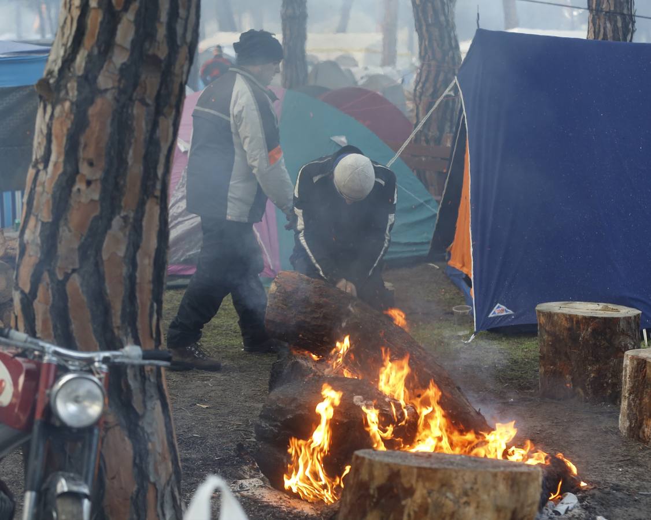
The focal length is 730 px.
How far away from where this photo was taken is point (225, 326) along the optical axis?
707 centimetres

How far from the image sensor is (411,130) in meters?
13.3

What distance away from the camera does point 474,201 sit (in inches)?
254

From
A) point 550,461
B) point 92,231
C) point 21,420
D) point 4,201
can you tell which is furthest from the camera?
point 4,201

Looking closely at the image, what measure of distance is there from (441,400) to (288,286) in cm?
126

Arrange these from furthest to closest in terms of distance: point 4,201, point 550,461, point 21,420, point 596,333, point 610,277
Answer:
1. point 4,201
2. point 610,277
3. point 596,333
4. point 550,461
5. point 21,420

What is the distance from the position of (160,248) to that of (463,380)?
341 centimetres

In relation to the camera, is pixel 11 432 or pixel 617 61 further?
pixel 617 61

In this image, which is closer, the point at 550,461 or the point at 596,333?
the point at 550,461

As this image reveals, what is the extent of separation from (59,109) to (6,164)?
5.78m

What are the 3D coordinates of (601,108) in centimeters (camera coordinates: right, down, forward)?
(242, -133, 642)

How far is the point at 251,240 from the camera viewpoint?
18.9ft

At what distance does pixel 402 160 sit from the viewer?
10531 millimetres

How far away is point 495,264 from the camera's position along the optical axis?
21.0ft

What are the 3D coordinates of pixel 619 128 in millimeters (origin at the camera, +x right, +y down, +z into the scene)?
(2580, -1154, 6430)

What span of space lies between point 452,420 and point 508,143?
3.34m

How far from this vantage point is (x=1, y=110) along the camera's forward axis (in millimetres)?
7391

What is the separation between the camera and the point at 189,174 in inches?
224

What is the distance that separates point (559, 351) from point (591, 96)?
2615mm

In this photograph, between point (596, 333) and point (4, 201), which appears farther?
point (4, 201)

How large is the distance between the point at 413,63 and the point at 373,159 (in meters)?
24.7

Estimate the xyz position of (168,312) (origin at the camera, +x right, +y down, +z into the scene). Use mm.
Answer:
(-1582, 527, 7383)

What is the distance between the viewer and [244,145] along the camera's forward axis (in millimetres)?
5582
